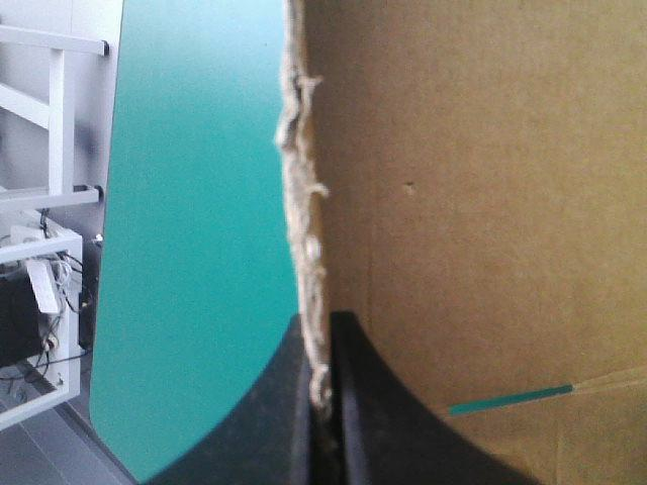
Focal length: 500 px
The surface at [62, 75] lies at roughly 208 centimetres from the camera.
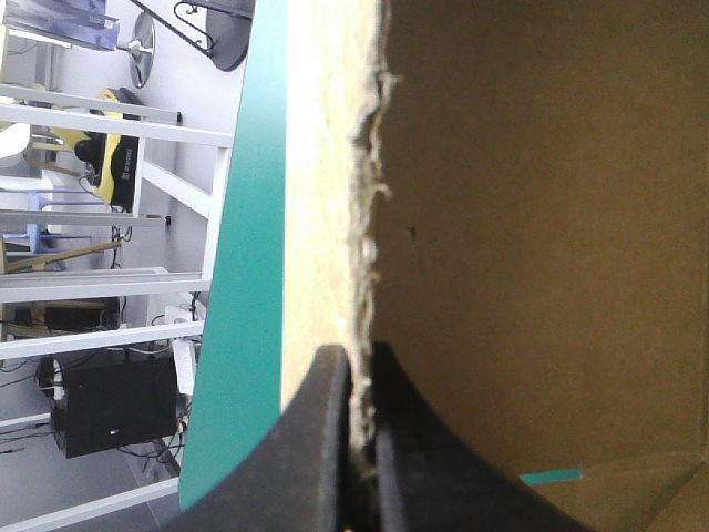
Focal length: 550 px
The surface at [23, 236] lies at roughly 345 centimetres from the camera.
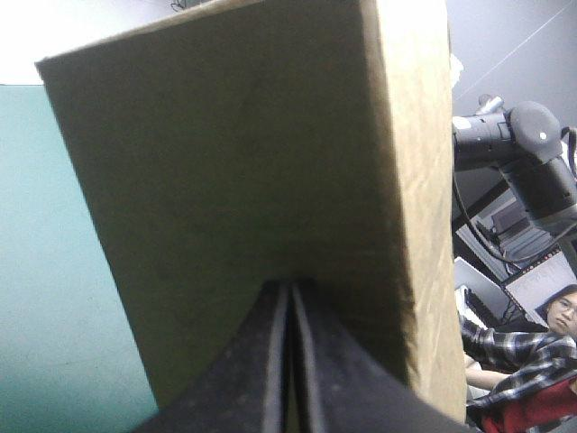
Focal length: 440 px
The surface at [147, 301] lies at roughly 14 centimetres from the camera.
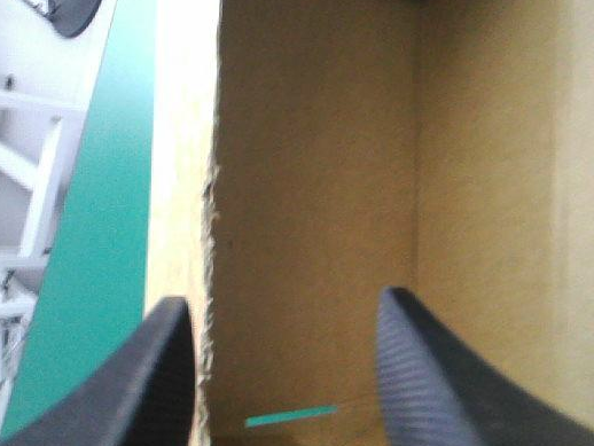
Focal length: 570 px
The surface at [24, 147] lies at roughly 283 centimetres from the camera.
